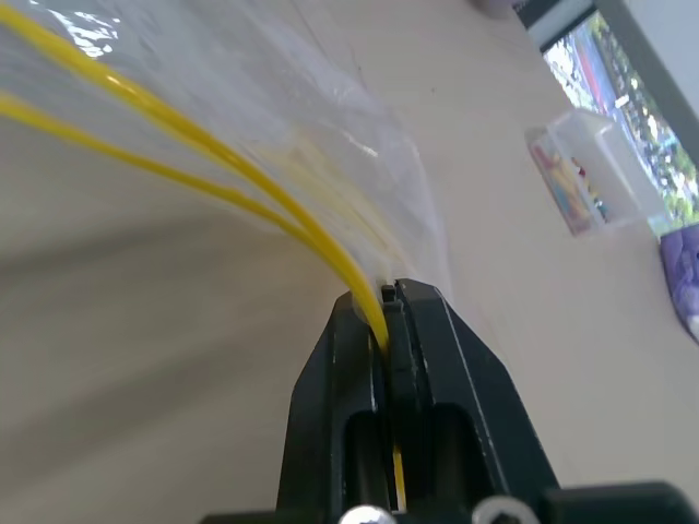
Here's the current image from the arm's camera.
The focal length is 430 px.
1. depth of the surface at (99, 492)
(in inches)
3.5
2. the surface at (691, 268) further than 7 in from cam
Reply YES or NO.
YES.
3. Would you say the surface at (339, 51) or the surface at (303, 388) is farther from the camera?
surface at (339, 51)
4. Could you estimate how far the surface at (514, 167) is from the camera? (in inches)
11.8
